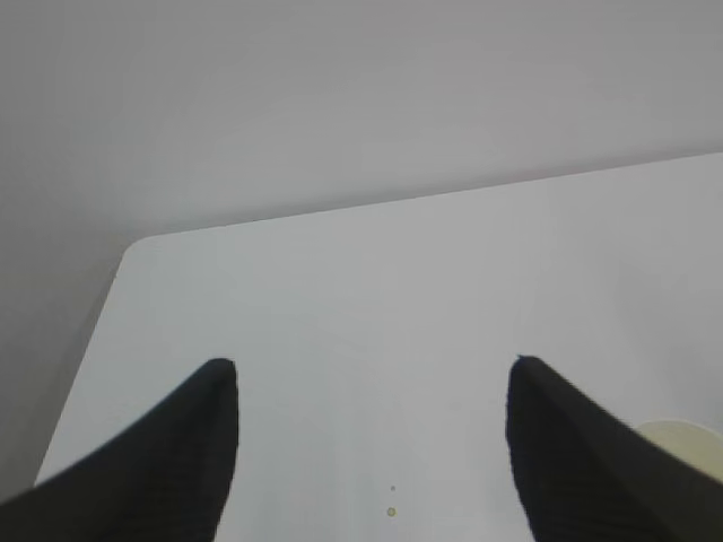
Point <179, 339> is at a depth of 55.2 cm.
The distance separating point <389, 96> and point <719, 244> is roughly 36.8 cm.
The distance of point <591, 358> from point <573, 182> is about 27.4 cm.
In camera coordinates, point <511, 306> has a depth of 53.0 cm.
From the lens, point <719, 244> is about 56.2 cm away.
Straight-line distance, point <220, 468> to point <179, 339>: 47.1 cm.
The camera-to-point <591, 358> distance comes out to 47.4 cm.
